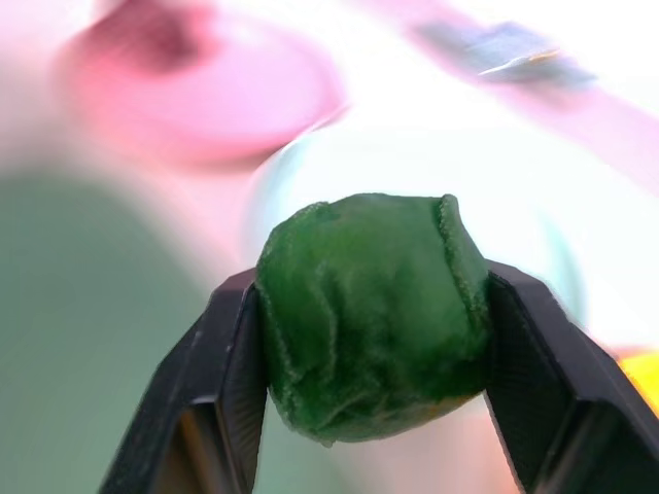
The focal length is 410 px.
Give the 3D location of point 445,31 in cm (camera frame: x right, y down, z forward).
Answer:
(13.0, -23.1, 43.3)

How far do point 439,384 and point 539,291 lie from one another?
2.5 cm

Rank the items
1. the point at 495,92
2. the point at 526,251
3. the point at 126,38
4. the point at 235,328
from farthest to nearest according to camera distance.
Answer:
1. the point at 495,92
2. the point at 126,38
3. the point at 526,251
4. the point at 235,328

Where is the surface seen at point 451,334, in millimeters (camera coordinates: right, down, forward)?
(22, 16, 71)

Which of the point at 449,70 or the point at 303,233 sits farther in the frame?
the point at 449,70

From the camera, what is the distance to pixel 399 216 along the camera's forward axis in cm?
8.1

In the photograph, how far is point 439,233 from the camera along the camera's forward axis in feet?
0.26

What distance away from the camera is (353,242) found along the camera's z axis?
74 millimetres

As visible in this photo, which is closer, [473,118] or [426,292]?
[426,292]

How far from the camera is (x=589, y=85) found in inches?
16.77

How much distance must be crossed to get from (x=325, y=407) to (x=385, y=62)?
0.38 m

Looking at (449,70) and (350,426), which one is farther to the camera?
(449,70)

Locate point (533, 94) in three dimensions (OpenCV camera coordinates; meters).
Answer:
(0.204, -0.148, 0.392)

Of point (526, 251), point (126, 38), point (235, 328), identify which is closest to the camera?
point (235, 328)

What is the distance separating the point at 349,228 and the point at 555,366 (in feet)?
0.13

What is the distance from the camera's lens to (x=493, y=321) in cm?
7.6

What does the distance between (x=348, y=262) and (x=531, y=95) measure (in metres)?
0.40

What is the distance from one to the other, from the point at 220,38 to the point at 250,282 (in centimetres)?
33.6

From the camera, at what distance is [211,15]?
35.1 centimetres

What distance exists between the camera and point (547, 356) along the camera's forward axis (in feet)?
0.20

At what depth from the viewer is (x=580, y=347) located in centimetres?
6.2

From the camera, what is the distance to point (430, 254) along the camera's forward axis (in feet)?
0.25

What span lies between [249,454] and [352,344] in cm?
2.6
